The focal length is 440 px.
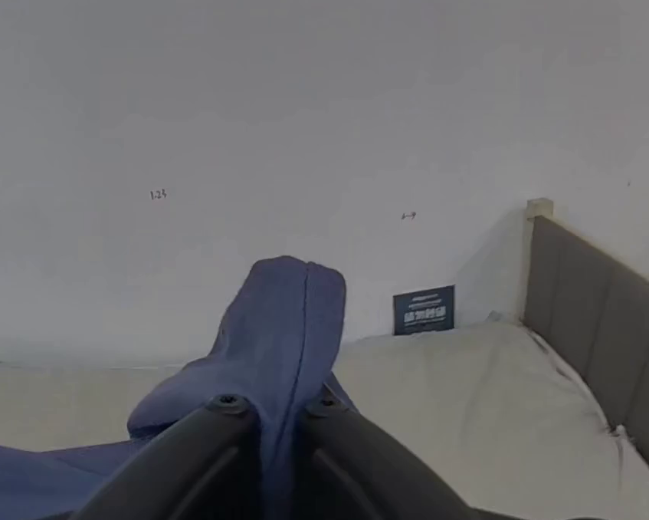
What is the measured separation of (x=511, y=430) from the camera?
0.777 metres

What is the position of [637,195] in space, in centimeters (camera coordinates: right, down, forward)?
(100.7, -16.0, 116.4)

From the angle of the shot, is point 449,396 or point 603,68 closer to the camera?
point 449,396

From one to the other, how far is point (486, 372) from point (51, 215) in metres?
1.142

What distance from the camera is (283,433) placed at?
0.324 ft

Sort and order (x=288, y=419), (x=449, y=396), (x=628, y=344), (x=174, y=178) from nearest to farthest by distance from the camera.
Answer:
(x=288, y=419)
(x=628, y=344)
(x=449, y=396)
(x=174, y=178)

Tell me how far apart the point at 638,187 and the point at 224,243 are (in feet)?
4.151

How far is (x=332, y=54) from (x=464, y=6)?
1.187 ft

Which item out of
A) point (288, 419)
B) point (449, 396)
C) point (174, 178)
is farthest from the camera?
point (174, 178)

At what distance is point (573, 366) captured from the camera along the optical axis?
2.870 feet

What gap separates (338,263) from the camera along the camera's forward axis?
43.94 inches

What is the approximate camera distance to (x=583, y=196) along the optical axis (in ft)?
3.717

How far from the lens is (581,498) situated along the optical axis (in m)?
0.596

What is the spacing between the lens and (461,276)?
46.14 inches

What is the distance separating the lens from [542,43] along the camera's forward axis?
0.964 metres

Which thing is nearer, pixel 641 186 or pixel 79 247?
pixel 79 247

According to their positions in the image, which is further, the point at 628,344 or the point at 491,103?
the point at 491,103

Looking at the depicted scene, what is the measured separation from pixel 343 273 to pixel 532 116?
0.648 m

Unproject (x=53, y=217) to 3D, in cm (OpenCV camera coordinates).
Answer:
(-70.5, -9.1, 98.6)

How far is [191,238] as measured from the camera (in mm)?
1048

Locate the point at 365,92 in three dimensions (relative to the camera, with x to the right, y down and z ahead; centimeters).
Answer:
(10.3, -38.8, 96.8)

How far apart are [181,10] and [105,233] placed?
23.17 inches

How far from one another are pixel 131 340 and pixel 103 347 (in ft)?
0.312
